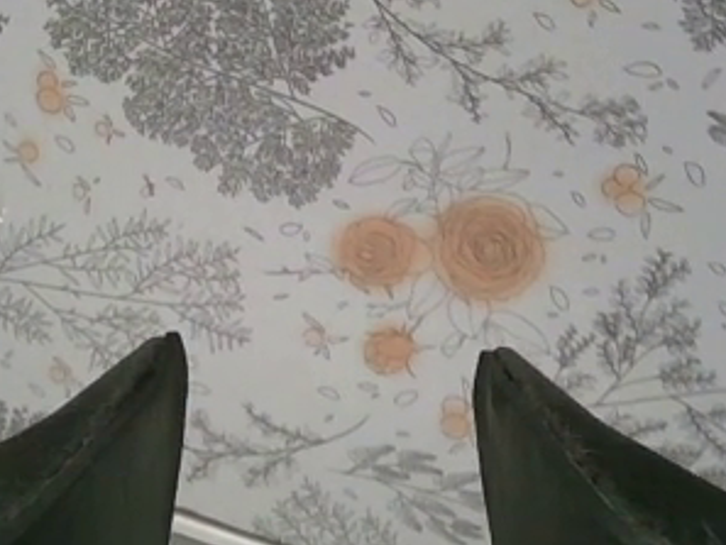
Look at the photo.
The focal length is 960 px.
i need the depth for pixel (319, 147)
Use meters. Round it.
0.35 meters

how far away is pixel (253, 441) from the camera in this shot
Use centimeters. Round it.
40 centimeters

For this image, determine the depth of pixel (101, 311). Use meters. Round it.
0.40 meters

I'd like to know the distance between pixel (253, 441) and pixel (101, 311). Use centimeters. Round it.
8 centimeters

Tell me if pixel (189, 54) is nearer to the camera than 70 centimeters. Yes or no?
yes

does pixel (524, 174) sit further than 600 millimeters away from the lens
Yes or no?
no

